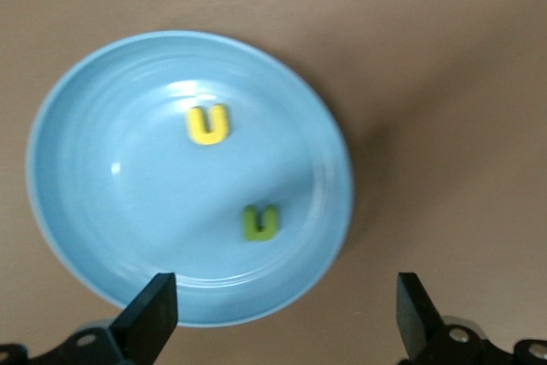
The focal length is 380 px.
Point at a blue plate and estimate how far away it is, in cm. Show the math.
Location: (78, 97)
Opposite edges: (33, 127), (347, 228)
Apparent span = sqrt((347 - 33)**2 + (228 - 127)**2) = 330 px
Physical span ~ 19.5 cm
Depth = focal length * physical span / apparent span = 380 * 19.5 / 330 = 22.5 cm
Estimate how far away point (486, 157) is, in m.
0.25
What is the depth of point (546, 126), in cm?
24.6
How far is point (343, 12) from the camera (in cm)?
22.5
